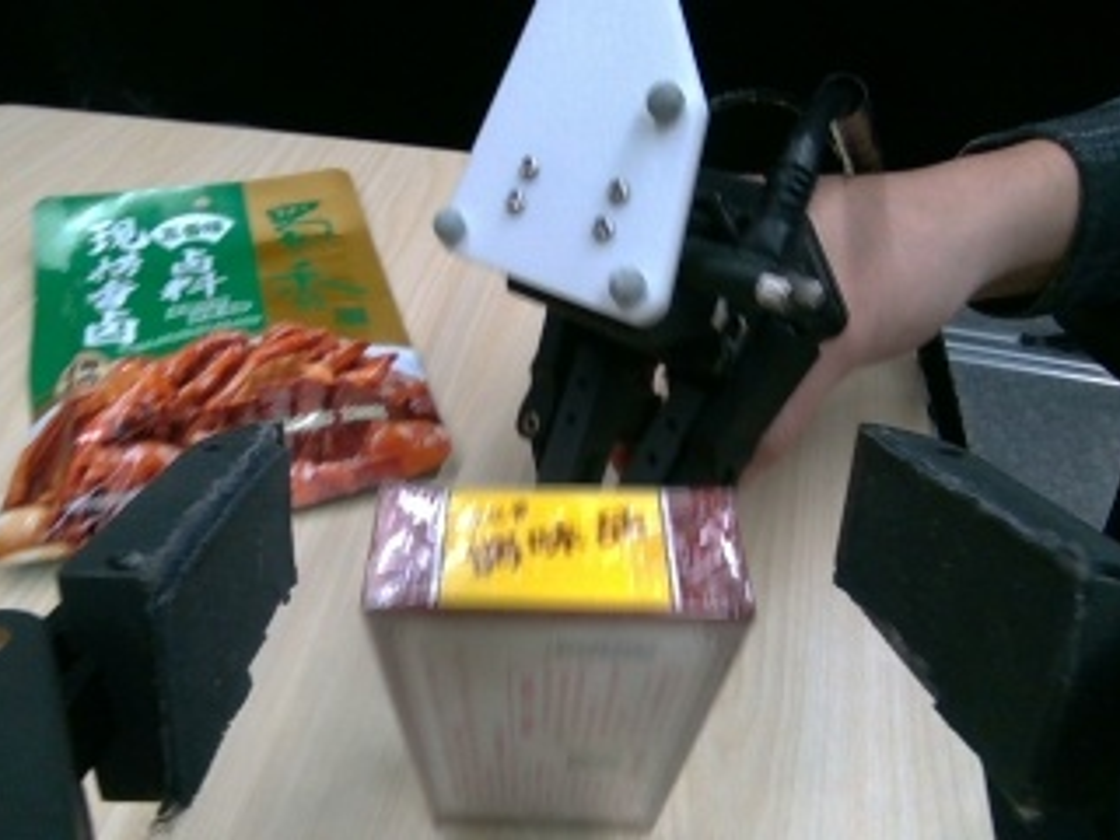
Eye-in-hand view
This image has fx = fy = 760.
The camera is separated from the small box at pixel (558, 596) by 12.1 cm.
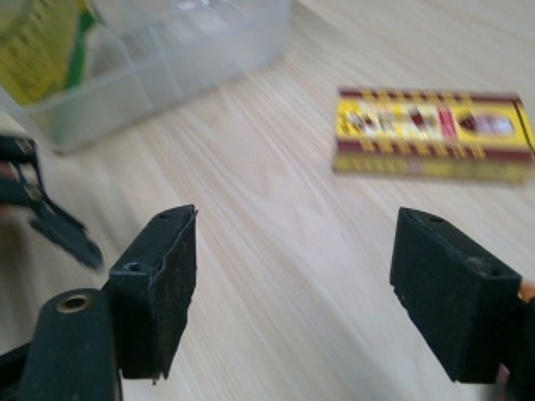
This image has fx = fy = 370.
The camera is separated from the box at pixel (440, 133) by 23.2 cm.
